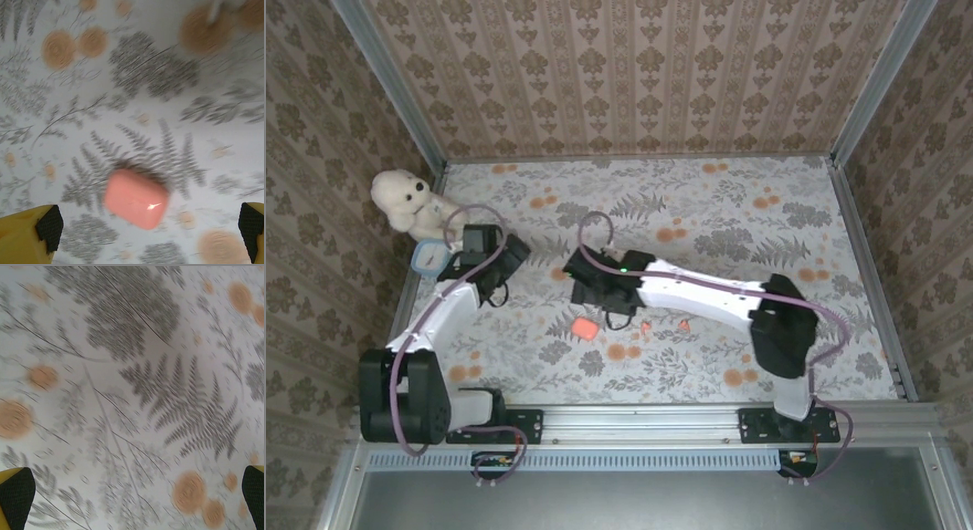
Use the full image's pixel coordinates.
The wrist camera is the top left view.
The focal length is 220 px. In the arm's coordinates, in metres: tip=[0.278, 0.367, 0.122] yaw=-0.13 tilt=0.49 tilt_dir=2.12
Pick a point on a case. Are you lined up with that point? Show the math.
Case: pixel (136, 199)
Spot straight below the gripper: (187, 163)
Offset right in the picture ≈ -0.043 m
Offset up in the picture ≈ -0.030 m
Picture right, in the arm's axes = (cos(yaw), sin(yaw)) = (cos(-0.13), sin(-0.13)) = (0.992, -0.130)
Picture up, in the arm's axes = (-sin(yaw), cos(yaw)) = (0.130, 0.992)
Move = offset right · picture right + offset up · picture up = -0.043 · (0.992, -0.130) + (-0.030) · (0.130, 0.992) = (-0.047, -0.024) m
Goal = tip + move = (0.278, 0.367) + (-0.047, -0.024) = (0.231, 0.343) m
Distance to move = √((-0.047)² + (-0.024)²) = 0.053 m
Lined up (within 0.02 m)? 0.053 ≥ 0.02, so no
